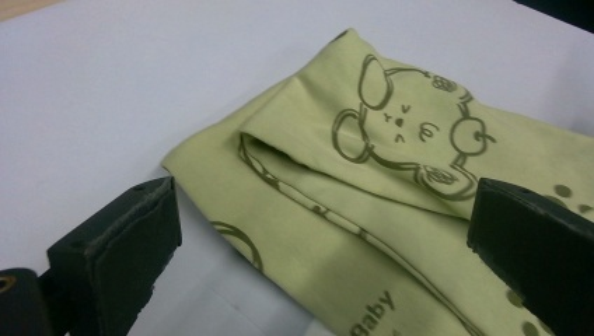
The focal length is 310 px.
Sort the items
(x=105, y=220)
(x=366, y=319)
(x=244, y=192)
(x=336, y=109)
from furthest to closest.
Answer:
(x=336, y=109) > (x=244, y=192) > (x=366, y=319) > (x=105, y=220)

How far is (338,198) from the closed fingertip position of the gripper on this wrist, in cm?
2.3

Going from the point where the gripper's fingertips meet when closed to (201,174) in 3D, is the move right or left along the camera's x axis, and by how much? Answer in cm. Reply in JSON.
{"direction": "left", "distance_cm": 5.2}

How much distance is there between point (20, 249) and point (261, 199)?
96mm

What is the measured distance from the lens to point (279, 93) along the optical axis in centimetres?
16.0

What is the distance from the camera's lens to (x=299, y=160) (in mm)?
140

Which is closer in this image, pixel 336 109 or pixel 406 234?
pixel 406 234

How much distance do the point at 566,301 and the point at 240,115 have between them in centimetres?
13.6

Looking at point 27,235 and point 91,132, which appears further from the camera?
point 91,132

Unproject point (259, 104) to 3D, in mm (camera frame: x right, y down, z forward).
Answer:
(-20, -34, 160)

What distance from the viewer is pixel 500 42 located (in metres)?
0.26

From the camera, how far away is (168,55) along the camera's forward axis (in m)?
0.19

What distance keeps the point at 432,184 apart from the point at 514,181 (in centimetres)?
4.0

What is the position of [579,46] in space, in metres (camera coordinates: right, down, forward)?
(0.258, -0.111, 0.277)

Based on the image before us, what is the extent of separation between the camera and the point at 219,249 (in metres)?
0.13

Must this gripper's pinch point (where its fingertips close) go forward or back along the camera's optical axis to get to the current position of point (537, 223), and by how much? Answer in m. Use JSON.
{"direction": "back", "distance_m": 0.046}

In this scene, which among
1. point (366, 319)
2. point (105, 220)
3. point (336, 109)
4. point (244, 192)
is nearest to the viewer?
point (105, 220)

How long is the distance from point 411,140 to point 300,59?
0.326 feet

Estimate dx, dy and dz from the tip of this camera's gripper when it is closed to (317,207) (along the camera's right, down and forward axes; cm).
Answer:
(-0.1, 1.0, 1.7)

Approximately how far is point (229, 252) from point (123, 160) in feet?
0.23

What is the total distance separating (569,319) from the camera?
6.3 centimetres

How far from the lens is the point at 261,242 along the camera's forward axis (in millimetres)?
123

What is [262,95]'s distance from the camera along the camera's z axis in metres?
0.17

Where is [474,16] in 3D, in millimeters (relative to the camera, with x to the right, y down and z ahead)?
(166, -143, 283)

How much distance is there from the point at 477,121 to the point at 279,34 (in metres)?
0.15

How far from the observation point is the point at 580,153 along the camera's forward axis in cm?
14.6

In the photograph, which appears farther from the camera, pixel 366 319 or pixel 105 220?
pixel 366 319
